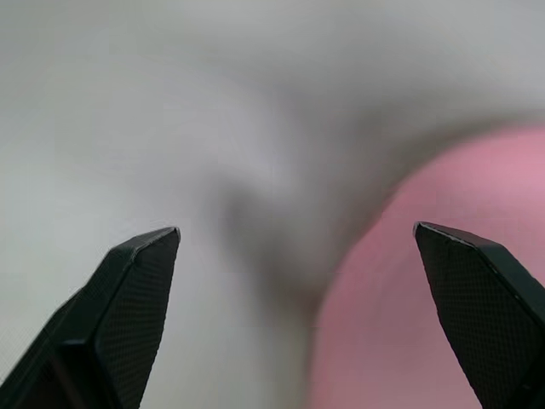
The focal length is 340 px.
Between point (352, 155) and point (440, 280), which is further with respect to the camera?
point (352, 155)

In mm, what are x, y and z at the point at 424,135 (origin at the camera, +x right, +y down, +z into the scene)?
(66, -29, 141)

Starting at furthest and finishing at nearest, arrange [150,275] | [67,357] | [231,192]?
[231,192] > [150,275] > [67,357]

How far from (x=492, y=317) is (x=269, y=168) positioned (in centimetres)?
9.6

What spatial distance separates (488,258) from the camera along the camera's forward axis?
0.069m

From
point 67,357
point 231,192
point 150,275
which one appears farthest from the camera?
point 231,192

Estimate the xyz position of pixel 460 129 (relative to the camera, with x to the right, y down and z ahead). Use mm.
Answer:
(81, -31, 140)

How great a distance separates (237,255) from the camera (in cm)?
13.5

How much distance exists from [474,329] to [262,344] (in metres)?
0.076

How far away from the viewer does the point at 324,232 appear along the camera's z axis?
0.452 ft

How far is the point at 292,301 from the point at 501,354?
7.7cm

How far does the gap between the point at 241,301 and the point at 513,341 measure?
0.293 feet

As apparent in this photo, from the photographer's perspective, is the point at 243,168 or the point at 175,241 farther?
the point at 243,168

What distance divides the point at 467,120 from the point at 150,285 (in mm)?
140

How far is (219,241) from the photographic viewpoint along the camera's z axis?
136 millimetres

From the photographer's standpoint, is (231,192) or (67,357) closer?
(67,357)

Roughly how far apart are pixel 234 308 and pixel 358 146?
0.084m

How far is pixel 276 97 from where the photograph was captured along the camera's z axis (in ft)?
0.482

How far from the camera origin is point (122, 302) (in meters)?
0.063

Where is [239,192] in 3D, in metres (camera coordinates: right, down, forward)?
(-0.012, -0.005, 0.141)

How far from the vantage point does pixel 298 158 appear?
0.471ft

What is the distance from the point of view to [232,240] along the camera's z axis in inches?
5.37

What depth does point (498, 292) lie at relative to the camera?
0.066 m
